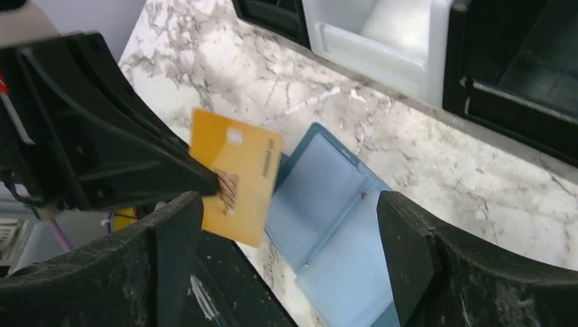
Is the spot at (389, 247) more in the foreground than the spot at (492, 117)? yes
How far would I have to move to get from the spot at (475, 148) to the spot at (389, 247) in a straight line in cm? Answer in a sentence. The actual distance between the spot at (475, 148) and the spot at (389, 247) is close to 12.7 cm.
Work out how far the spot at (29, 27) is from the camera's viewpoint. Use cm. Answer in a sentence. In camera coordinates, the spot at (29, 27) has a depth of 21.4 cm.
